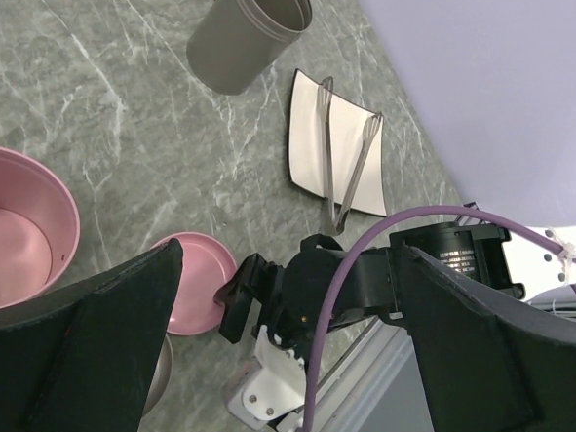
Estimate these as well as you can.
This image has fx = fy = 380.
Q1. Would the gripper have to move left or right to meet the tall pink tub at <22, 233>?
A1. left

Q2. the depth at the tall pink tub at <22, 233>? I need it in centimeters. Just the number.
A2. 36.1

